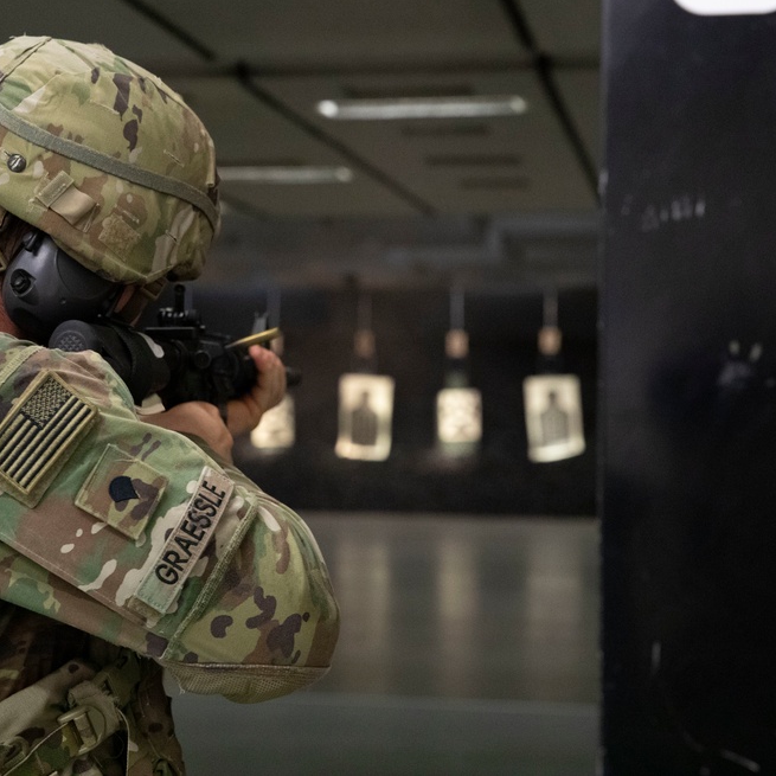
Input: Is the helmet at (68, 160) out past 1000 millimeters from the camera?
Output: yes
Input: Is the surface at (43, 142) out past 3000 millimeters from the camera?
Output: no
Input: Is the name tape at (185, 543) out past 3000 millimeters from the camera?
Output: no
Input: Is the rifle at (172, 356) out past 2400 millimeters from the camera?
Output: no
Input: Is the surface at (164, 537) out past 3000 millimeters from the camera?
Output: no
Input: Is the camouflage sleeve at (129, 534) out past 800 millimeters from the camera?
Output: yes
